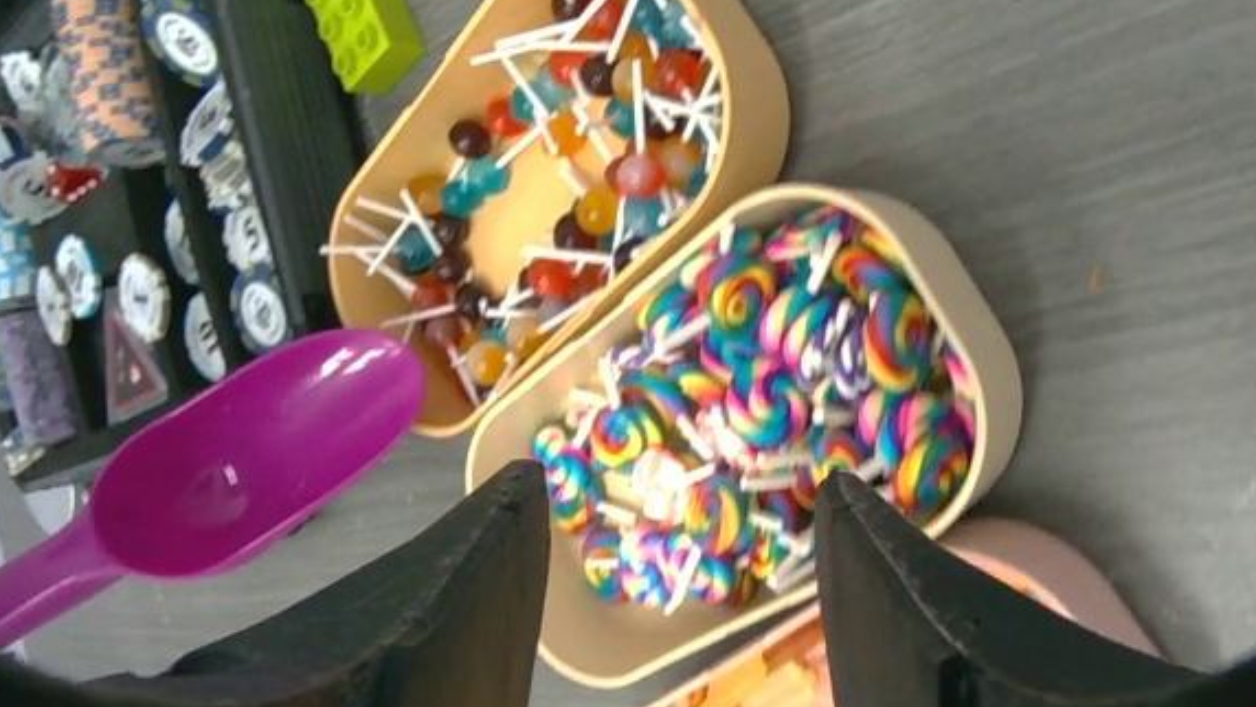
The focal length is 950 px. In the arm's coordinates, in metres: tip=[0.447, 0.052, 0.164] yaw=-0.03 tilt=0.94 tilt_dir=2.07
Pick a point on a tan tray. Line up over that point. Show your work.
Tan tray: at (519, 216)
Going straight down, the gripper lands at: (944, 407)
Gap right in the image ~ -0.173 m
Gap up in the image ~ 0.056 m
Image right, in the arm's axes = (cos(yaw), sin(yaw)) = (cos(-0.03), sin(-0.03)) = (1.000, -0.030)
Image up, in the arm's axes = (-sin(yaw), cos(yaw)) = (0.030, 1.000)
Move = gap right * image right + gap up * image up = -0.173 * (1.000, -0.030) + 0.056 * (0.030, 1.000) = (-0.171, 0.061) m
Goal = tip + move = (0.447, 0.052) + (-0.171, 0.061) = (0.276, 0.113) m
Length of the move = sqrt((-0.171)**2 + 0.061**2) = 0.182 m
Lined up already (within 0.02 m)? 0.182 >= 0.02, so no
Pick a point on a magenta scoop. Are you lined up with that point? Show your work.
Magenta scoop: at (240, 462)
Going straight down, the gripper lands at: (944, 407)
Gap right in the image ~ -0.233 m
Gap up in the image ~ -0.031 m
Image right, in the arm's axes = (cos(yaw), sin(yaw)) = (cos(-0.03), sin(-0.03)) = (1.000, -0.030)
Image up, in the arm's axes = (-sin(yaw), cos(yaw)) = (0.030, 1.000)
Move = gap right * image right + gap up * image up = -0.233 * (1.000, -0.030) + (-0.031) * (0.030, 1.000) = (-0.234, -0.024) m
Goal = tip + move = (0.447, 0.052) + (-0.234, -0.024) = (0.213, 0.028) m
Length of the move = sqrt((-0.234)**2 + (-0.024)**2) = 0.235 m
Lined up (within 0.02 m)? 0.235 >= 0.02, so no
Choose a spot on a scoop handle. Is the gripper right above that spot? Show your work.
Scoop handle: at (60, 574)
Going straight down, the gripper lands at: (944, 407)
Gap right in the image ~ -0.261 m
Gap up in the image ~ -0.065 m
Image right, in the arm's axes = (cos(yaw), sin(yaw)) = (cos(-0.03), sin(-0.03)) = (1.000, -0.030)
Image up, in the arm's axes = (-sin(yaw), cos(yaw)) = (0.030, 1.000)
Move = gap right * image right + gap up * image up = -0.261 * (1.000, -0.030) + (-0.065) * (0.030, 1.000) = (-0.263, -0.057) m
Goal = tip + move = (0.447, 0.052) + (-0.263, -0.057) = (0.184, -0.005) m
Length of the move = sqrt((-0.263)**2 + (-0.057)**2) = 0.269 m
Lined up (within 0.02 m)? 0.269 >= 0.02, so no
